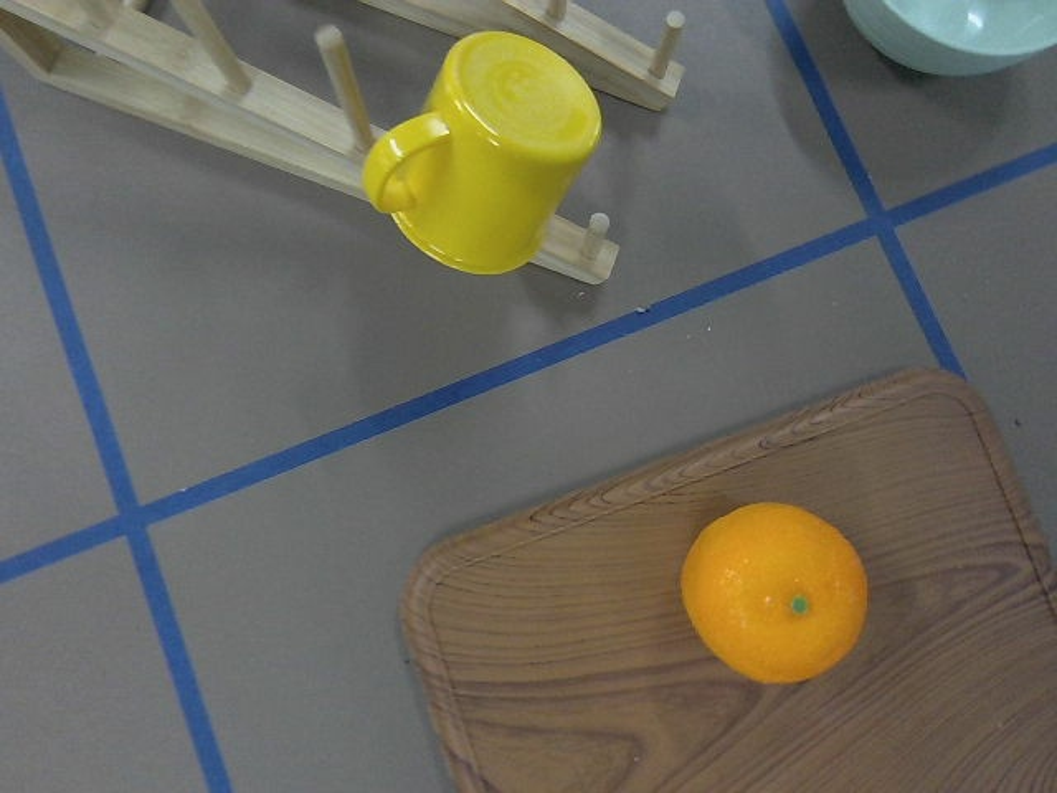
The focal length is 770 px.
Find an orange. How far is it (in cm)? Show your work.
Pixel: (775, 592)
Edge pixels: (705, 645), (846, 539)
Apparent size = sqrt((846 - 705)^2 + (645 - 539)^2) = 176 px
True size: about 7.3 cm
Distance = focal length * true size / apparent size = 770 * 7.3 / 176 = 31.9 cm
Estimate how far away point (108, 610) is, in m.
0.358
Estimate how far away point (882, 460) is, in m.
0.372
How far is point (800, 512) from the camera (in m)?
0.326
